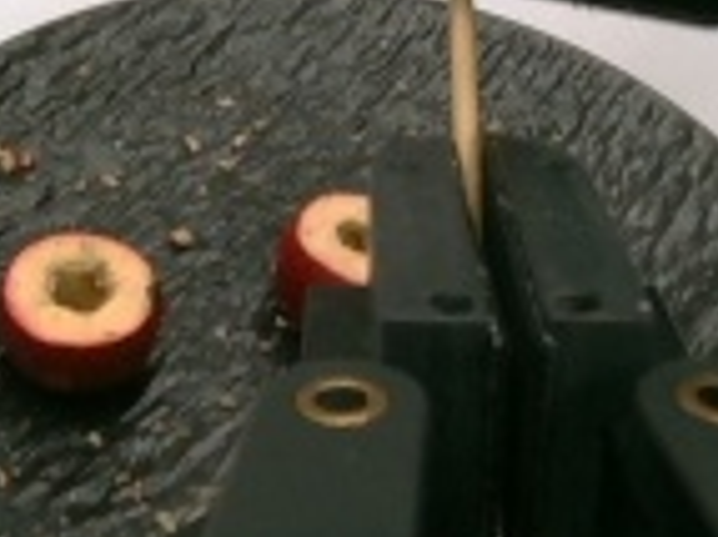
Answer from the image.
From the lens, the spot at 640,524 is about seven centimetres away.
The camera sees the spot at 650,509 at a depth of seven centimetres.
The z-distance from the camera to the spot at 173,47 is twenty-six centimetres.
